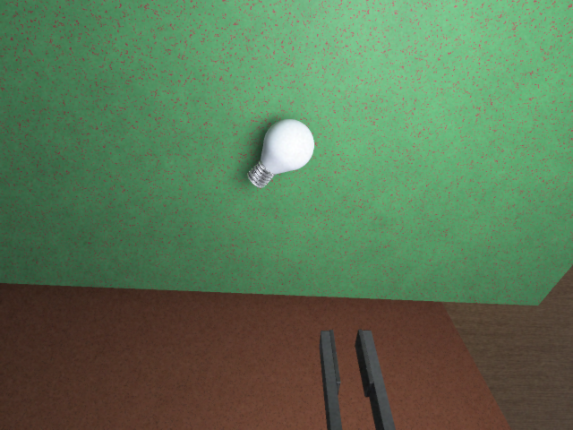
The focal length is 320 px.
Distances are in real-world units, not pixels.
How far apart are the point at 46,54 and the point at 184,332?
1.955 feet

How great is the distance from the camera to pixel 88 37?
31.5cm

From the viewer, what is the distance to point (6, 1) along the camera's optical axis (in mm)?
296

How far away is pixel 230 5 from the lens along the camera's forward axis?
0.306 meters

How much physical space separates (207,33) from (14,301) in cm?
79.8

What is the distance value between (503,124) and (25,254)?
2.173 feet

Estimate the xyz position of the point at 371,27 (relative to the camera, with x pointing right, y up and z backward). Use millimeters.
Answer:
(84, 186, -322)

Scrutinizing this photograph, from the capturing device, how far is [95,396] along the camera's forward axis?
0.608 metres

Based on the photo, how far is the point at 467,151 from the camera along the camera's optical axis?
1.331 feet

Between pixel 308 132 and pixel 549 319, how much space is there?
2.596 meters

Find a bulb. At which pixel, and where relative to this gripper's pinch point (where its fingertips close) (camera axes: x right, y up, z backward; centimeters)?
(282,150), offset (-2.6, 11.3, -21.1)

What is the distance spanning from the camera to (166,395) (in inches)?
24.55

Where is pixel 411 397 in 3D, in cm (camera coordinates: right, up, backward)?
(26.0, -38.0, -67.6)

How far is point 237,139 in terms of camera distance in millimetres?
382

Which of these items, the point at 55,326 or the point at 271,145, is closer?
the point at 271,145

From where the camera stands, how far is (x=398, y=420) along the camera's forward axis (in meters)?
0.635

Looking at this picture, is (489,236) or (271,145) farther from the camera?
(489,236)
